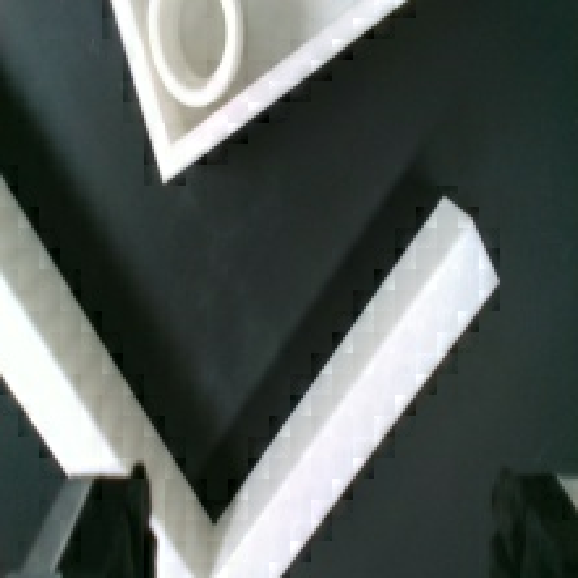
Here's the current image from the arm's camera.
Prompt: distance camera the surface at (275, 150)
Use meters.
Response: 0.190 meters

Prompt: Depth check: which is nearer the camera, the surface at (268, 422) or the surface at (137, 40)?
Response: the surface at (137, 40)

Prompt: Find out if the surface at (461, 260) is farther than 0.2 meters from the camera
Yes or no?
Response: no

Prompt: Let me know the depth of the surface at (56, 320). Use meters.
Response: 0.181 meters

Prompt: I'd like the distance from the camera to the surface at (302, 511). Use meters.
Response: 0.187 meters

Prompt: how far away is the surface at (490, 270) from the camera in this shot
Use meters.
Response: 0.175 meters

